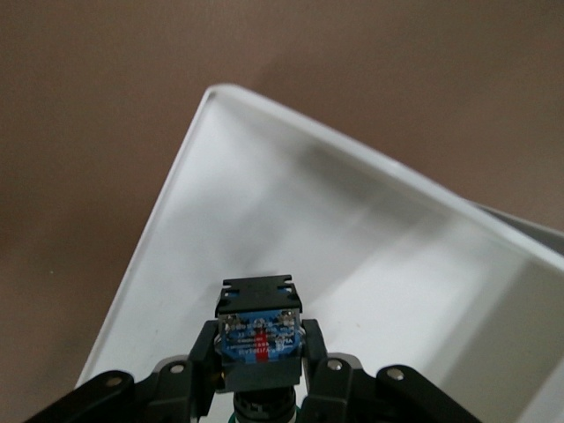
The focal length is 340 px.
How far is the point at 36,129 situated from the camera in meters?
0.21

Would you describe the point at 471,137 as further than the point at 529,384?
Yes

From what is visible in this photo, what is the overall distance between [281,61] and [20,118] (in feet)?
0.55

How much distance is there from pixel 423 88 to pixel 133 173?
0.22 meters

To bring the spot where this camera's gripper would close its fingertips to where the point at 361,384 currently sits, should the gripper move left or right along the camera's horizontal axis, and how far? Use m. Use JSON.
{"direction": "right", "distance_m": 0.036}

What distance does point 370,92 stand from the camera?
248 millimetres

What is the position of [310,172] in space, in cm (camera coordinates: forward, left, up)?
(17.0, -1.3, 2.0)

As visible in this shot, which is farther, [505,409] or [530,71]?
[530,71]

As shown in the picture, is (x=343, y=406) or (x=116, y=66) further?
(x=116, y=66)

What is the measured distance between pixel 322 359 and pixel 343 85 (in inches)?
7.48

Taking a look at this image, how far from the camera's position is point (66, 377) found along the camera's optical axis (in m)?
0.27

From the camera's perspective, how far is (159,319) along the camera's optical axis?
0.18m

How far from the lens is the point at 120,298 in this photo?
167 mm

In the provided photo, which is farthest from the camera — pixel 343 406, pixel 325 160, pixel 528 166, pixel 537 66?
pixel 528 166

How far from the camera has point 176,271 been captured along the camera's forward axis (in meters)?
0.17

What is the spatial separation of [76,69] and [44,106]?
0.099ft

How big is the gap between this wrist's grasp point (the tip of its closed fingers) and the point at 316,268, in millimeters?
48

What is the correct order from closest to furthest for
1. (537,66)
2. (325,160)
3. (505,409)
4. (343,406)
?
1. (343,406)
2. (325,160)
3. (505,409)
4. (537,66)

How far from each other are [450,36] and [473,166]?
0.10m

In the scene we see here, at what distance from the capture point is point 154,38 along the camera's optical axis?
0.687 feet

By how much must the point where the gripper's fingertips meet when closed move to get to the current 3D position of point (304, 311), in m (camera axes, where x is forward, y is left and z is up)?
(0.032, -0.022, 0.003)

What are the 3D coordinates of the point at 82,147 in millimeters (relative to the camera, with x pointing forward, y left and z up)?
(219, 130, 42)

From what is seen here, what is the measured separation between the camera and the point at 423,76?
0.25 meters

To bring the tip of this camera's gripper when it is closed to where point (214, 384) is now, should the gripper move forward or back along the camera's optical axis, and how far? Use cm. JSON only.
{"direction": "back", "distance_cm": 2.6}

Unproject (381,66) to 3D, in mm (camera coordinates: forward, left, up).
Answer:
(244, -70, 105)

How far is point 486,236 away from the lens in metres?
0.20

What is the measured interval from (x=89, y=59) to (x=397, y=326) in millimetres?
251
